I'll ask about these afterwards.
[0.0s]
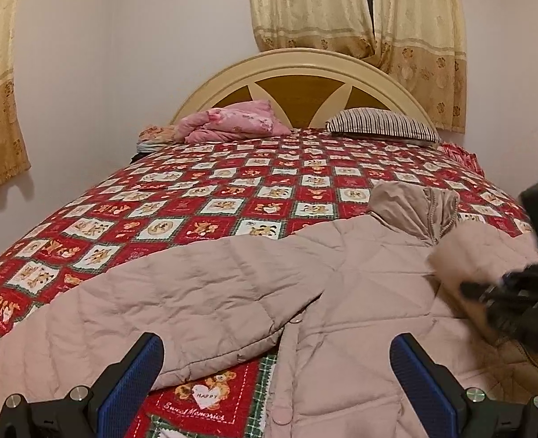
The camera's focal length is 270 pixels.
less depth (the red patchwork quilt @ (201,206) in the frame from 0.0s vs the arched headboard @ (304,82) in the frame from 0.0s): red patchwork quilt
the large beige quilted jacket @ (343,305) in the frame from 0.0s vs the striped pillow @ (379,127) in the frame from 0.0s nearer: large beige quilted jacket
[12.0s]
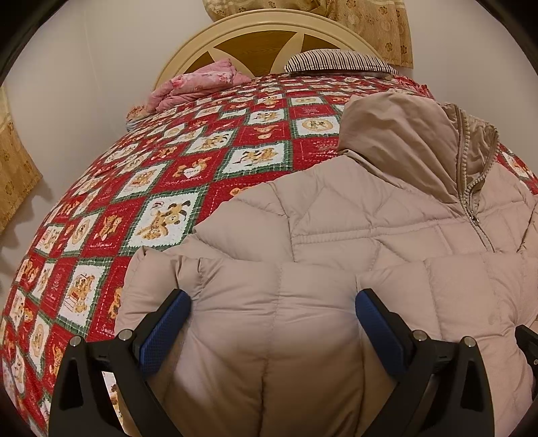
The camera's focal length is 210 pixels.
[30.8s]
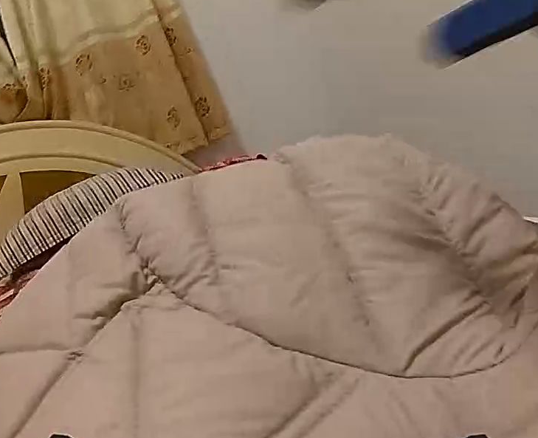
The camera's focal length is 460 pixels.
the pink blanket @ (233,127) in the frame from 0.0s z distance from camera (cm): 131.2
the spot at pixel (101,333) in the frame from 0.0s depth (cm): 21.7
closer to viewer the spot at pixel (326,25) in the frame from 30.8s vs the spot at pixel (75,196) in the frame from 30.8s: spot at pixel (75,196) in the frame from 30.8s
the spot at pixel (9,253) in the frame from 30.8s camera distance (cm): 119.6
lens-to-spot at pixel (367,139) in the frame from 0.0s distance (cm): 135.5
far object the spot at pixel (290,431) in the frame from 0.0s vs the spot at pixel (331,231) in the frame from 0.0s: spot at pixel (331,231) in the frame from 0.0s
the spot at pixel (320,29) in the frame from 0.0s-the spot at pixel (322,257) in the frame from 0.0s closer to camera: spot at pixel (322,257) in the frame from 0.0s
